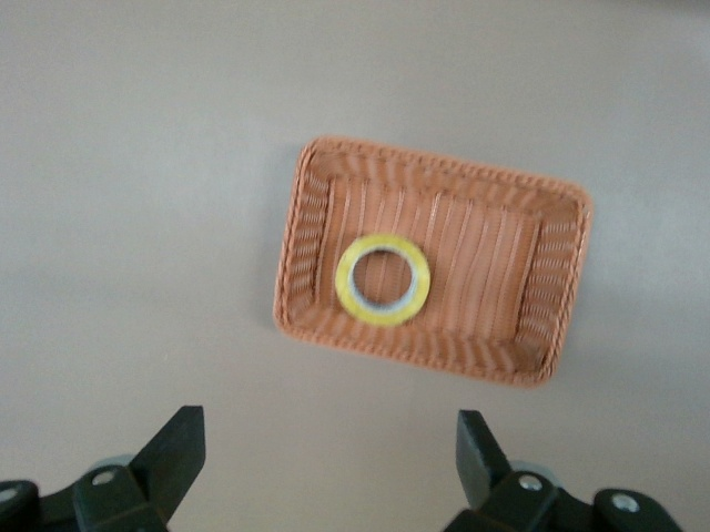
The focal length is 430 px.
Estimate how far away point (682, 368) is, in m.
0.556
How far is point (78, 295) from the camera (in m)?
0.599
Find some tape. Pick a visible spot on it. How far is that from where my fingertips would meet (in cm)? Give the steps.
Where the fingertips would meet: at (331, 433), depth ≈ 16.4 cm
Tape: at (385, 315), depth ≈ 54.9 cm
Forward = object depth - fingertip depth = 54.9 - 16.4 = 38.5 cm
Right of the fingertips ≈ 4.5 cm
Down from the fingertips ≈ -0.5 cm
Straight-line distance = sqrt(forward^2 + right^2 + down^2) = sqrt(38.5^2 + 4.5^2 + (-0.5)^2) = 38.8 cm
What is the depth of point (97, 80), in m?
0.568
